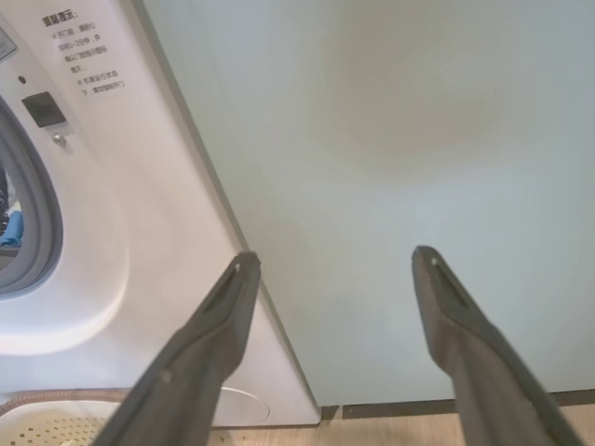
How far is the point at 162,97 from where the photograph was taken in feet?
0.787

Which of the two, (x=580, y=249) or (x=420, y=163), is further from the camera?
(x=580, y=249)

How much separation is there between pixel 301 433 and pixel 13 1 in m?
0.555

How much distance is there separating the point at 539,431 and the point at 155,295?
355mm

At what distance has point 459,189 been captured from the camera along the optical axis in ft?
0.827

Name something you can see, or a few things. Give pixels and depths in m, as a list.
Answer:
- pale green cabinet [460, 129]: 0.225 m

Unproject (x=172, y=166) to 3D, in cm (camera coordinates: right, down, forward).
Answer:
(-8.7, -4.0, 27.1)

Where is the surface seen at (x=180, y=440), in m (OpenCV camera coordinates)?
(-0.020, 0.037, 0.066)

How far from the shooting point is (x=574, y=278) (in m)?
0.291

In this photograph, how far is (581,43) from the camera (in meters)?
0.184

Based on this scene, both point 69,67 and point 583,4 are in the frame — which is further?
point 69,67

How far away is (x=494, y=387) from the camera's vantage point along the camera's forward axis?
66mm

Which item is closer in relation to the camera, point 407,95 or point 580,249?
point 407,95

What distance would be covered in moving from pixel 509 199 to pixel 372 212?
9.9cm

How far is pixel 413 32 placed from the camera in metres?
0.194

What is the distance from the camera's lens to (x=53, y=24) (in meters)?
0.219

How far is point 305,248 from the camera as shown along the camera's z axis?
30.5 cm

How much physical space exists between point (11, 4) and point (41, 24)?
18 millimetres
